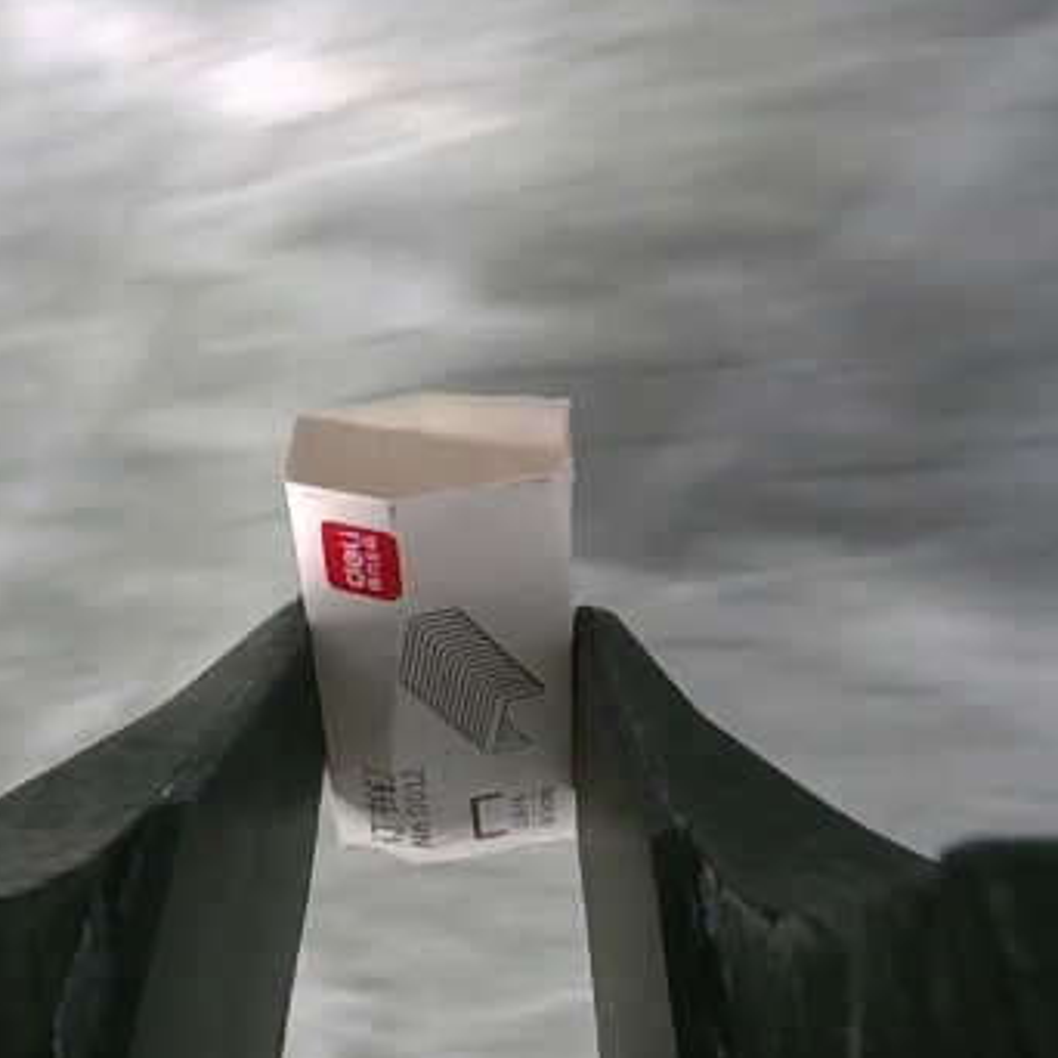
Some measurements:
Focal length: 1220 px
What's the depth to the box in millimeters? 124
Before the grasp: does the box fit within a 40 mm grip aperture? yes
What length does the box have in millimeters? 58
